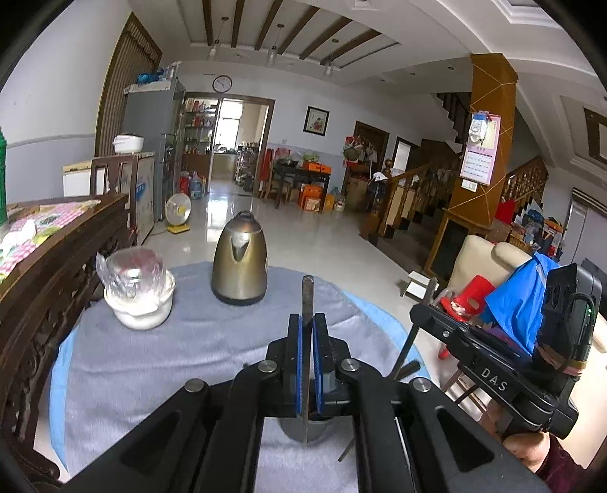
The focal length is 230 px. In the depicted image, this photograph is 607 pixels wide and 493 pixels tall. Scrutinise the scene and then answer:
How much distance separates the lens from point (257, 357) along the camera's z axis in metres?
0.449

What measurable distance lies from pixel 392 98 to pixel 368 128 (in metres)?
1.045

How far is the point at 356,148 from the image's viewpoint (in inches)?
179.90

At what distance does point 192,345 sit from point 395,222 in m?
3.251

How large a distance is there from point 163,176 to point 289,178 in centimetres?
247.5

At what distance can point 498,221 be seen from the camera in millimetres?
2025

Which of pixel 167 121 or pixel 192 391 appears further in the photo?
pixel 167 121

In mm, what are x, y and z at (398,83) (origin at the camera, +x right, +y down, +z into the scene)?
(1816, -3356, 3189)

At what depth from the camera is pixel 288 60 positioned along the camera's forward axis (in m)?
2.908

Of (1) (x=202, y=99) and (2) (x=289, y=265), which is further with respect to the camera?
(1) (x=202, y=99)

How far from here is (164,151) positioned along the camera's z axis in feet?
7.080

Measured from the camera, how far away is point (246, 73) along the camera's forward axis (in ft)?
10.531

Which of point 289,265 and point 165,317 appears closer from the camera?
point 165,317

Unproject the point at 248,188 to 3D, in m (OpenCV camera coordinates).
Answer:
(-1.159, -1.534, 4.686)

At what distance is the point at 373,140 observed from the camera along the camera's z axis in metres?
4.631

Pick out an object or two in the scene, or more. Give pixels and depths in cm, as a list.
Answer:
- grey cloth [189, 341]: 44.0 cm
- white bowl [139, 303]: 37.7 cm
- dark metal cup [293, 428]: 27.8 cm
- bronze kettle [239, 261]: 53.9 cm

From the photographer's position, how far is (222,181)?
4.581 metres

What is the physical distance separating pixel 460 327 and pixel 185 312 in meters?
0.557
